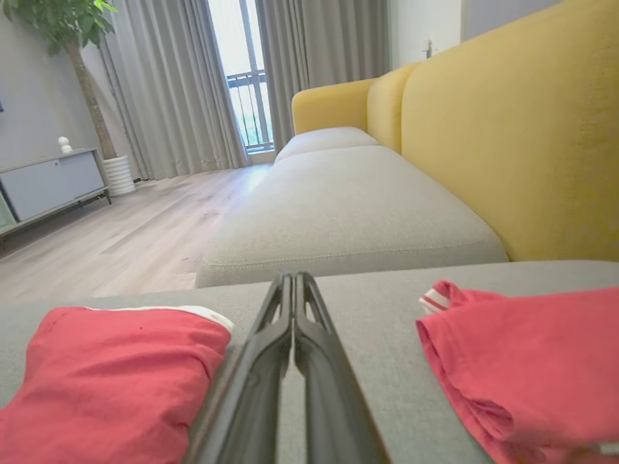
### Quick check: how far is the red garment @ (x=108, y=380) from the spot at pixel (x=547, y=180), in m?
0.59 m

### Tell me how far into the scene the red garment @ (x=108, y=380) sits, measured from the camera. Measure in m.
0.19 m

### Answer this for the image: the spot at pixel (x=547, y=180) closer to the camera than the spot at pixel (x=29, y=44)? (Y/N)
Y

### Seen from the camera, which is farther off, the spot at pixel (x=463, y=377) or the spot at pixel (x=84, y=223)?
the spot at pixel (x=84, y=223)

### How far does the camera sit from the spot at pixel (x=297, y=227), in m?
0.61 m

